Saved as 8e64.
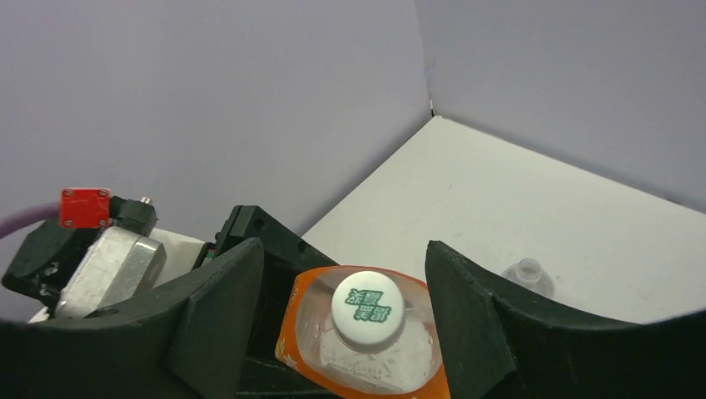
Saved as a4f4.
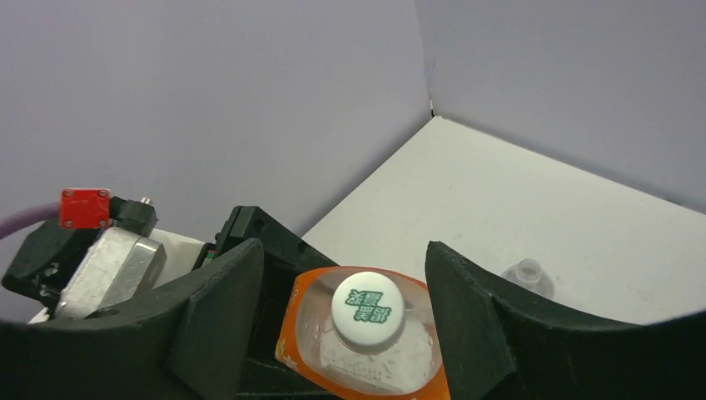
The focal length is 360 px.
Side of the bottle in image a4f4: right.
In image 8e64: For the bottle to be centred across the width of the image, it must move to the left.
